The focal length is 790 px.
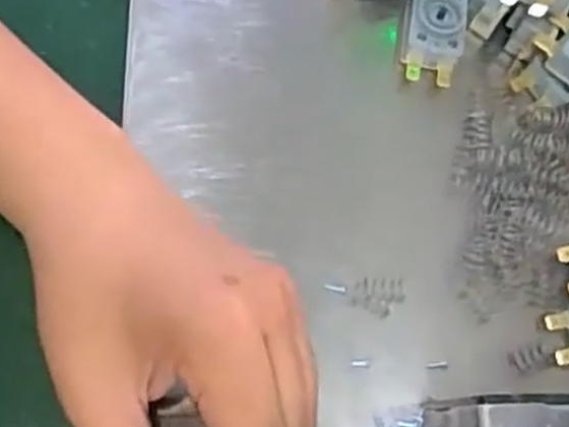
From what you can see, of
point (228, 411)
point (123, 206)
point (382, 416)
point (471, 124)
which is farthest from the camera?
point (471, 124)

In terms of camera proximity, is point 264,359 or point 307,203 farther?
point 307,203

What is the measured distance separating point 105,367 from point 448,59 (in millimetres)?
204

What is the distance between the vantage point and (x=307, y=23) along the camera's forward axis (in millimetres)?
376

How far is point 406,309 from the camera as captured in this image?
340mm

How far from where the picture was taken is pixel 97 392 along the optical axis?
0.887 ft

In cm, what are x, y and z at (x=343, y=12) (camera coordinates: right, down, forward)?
(2.9, -9.9, 38.1)

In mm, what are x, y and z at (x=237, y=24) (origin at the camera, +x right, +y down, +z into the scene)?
(-22, -89, 370)

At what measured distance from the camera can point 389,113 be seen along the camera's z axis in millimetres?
366

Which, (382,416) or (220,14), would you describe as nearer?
(382,416)

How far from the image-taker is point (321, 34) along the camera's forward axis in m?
0.376

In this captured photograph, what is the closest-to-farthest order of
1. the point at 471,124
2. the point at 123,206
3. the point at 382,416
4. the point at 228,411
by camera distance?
the point at 228,411 < the point at 123,206 < the point at 382,416 < the point at 471,124

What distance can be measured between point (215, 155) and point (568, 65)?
6.36 inches

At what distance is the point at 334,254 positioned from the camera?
34.3 cm

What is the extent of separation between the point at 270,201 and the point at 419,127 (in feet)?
0.257

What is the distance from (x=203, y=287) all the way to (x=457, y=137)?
0.161 m

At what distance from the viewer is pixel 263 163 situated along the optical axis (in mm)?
352

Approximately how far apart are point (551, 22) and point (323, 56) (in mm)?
107

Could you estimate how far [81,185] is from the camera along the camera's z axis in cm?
28.3

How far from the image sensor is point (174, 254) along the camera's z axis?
26.2 centimetres

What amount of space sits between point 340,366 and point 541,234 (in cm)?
10.6

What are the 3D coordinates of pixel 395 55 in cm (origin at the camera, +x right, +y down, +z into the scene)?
(5.3, -7.6, 37.2)

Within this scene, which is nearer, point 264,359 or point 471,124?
point 264,359
